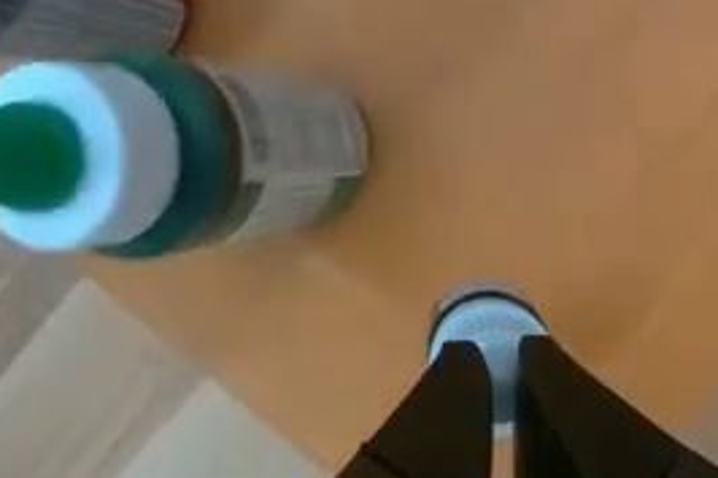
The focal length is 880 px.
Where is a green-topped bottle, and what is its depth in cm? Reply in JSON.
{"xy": [136, 155], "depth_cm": 12.3}
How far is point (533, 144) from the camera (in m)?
0.200
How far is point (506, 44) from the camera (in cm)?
19.9
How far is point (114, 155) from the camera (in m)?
0.120
